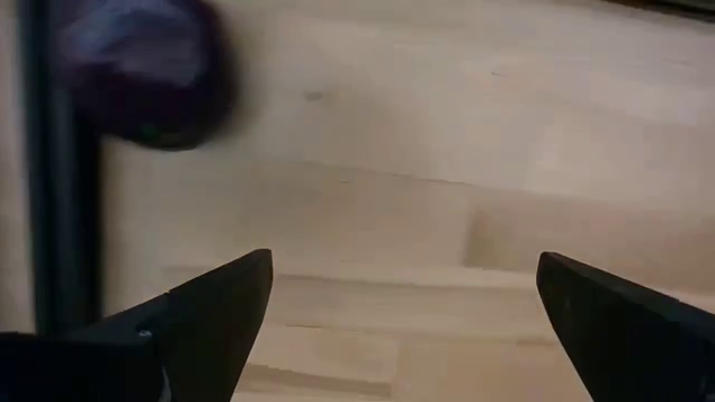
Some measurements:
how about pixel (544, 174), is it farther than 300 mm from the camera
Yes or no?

No

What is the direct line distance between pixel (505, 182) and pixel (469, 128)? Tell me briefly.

The straight-line distance between pixel (505, 182) and pixel (469, 128) is 37 mm.

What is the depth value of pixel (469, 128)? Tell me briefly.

Pixel (469, 128) is at a depth of 187 mm.

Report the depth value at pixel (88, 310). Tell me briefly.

The distance from the camera to pixel (88, 310) is 185 mm.

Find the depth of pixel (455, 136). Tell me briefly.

The distance from the camera to pixel (455, 136) is 188 mm.

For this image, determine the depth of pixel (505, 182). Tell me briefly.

From the viewpoint of this photo, pixel (505, 182) is 197 mm away.

